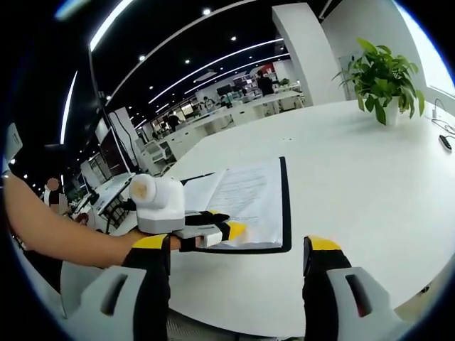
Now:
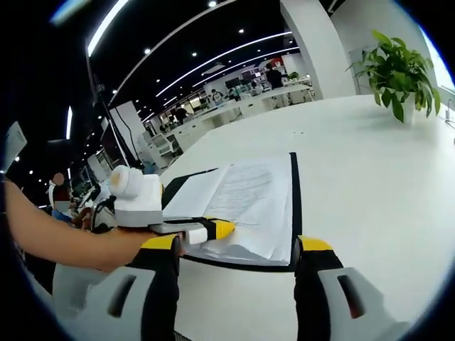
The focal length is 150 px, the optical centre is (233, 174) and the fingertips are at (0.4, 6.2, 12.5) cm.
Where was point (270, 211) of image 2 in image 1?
[264, 207]
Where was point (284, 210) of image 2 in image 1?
[276, 206]
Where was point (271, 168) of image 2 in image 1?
[264, 171]
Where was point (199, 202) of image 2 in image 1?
[199, 201]
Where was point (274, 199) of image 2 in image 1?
[268, 199]
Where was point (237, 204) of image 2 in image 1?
[235, 202]
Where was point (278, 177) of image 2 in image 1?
[271, 180]
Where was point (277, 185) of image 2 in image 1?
[271, 187]
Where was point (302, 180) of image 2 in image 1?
[290, 182]
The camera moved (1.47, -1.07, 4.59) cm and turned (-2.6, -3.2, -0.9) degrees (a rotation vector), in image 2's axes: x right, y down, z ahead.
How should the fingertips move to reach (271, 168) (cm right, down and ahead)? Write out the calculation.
Same point in image 1: (264, 171)
Lens distortion: small
Without the rotation = (264, 171) rotated by (2.6, 3.2, 0.9) degrees = (273, 165)
Disparity in y = 165 − 168 = -3 px, too small to triangulate
Estimated depth ≈ 36.6 cm
Right of the camera ≈ 9.4 cm
Down from the camera ≈ -1.6 cm
Offset = (right, down, depth) − fingertips = (9.4, -1.6, 36.6) − (0.4, 6.2, 12.5) = (9.0, -7.8, 24.1) cm
If I closed now, would that point be between the fingertips? no
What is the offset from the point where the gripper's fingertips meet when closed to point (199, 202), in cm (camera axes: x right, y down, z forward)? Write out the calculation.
Same point in image 1: (199, 201)
Lens distortion: too large to triangulate
Estimated depth ≈ 36.7 cm
Right of the camera ≈ -8.6 cm
Down from the camera ≈ 7.0 cm
Offset = (right, down, depth) − fingertips = (-8.6, 7.0, 36.7) − (0.4, 6.2, 12.5) = (-9.0, 0.8, 24.2) cm
If I closed now, would that point be between the fingertips? no
